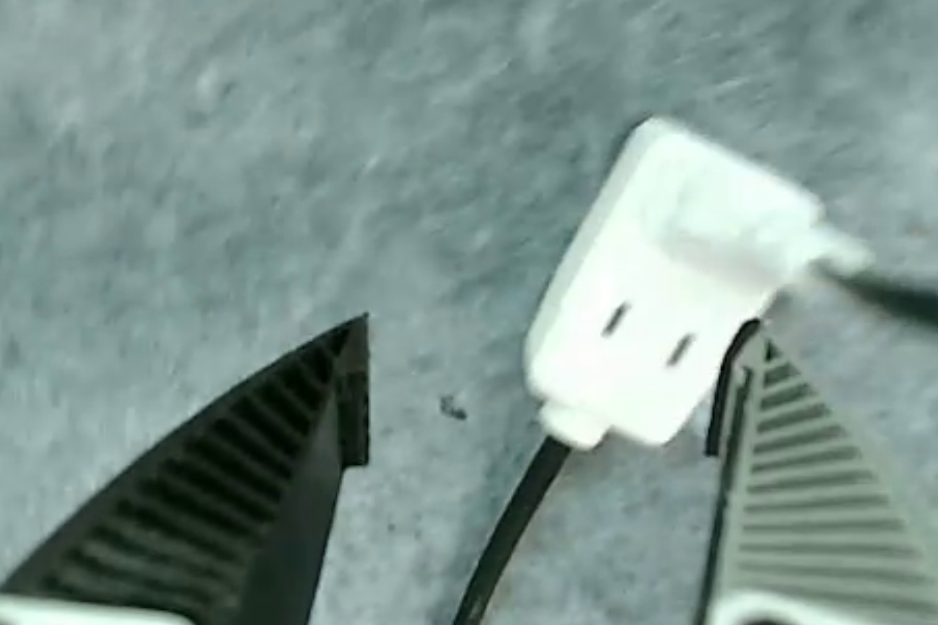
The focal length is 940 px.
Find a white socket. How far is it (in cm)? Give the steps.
Location: (669, 294)
Opposite edges: (621, 433), (764, 167)
Size in the image = sqrt((764 - 621)**2 + (433 - 167)**2) = 302 px
True size ~ 4.9 cm
Distance = focal length * true size / size in the image = 940 * 4.9 / 302 = 15.3 cm
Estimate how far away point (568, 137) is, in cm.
16.1
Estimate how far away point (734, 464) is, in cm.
10.0
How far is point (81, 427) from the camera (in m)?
0.185
